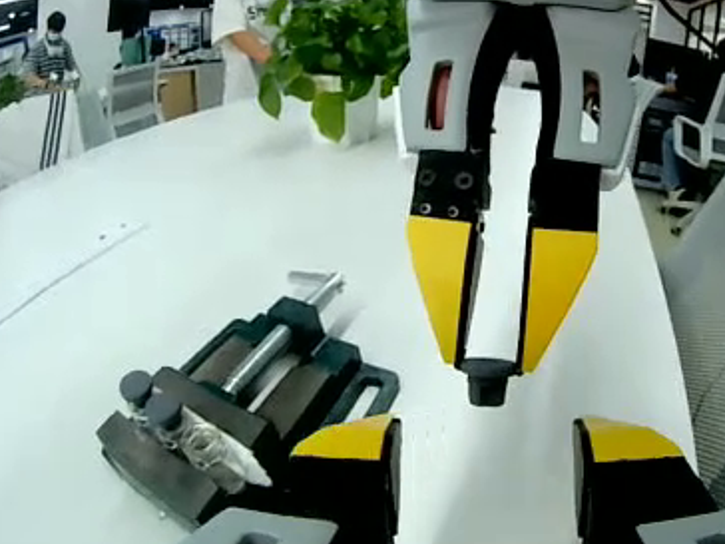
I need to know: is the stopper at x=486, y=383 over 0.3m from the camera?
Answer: no
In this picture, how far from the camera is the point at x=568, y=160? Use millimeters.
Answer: Roughly 113mm from the viewpoint.
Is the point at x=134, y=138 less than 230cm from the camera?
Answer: yes
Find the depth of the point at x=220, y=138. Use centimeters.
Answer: Its depth is about 87.2cm.
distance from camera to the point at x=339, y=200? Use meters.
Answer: The depth is 0.524m.
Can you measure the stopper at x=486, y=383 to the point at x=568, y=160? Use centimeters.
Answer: Just about 7.4cm.
